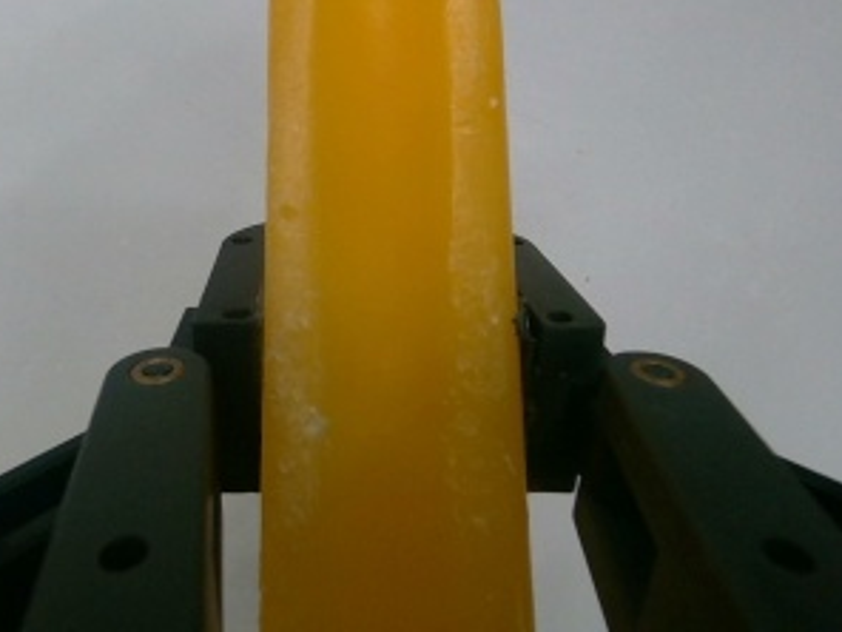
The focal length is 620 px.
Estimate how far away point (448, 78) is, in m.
0.085
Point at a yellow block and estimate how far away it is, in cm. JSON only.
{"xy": [393, 454], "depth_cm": 7.5}
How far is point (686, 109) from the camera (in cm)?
21.9
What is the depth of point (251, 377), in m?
0.083
